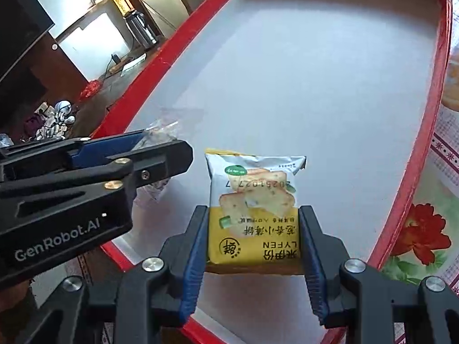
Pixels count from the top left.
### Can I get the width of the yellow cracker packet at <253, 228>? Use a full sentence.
The estimated width of the yellow cracker packet at <253, 228> is 3.8 cm.

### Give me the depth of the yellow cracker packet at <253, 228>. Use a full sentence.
From the viewpoint of this photo, the yellow cracker packet at <253, 228> is 11.2 cm away.

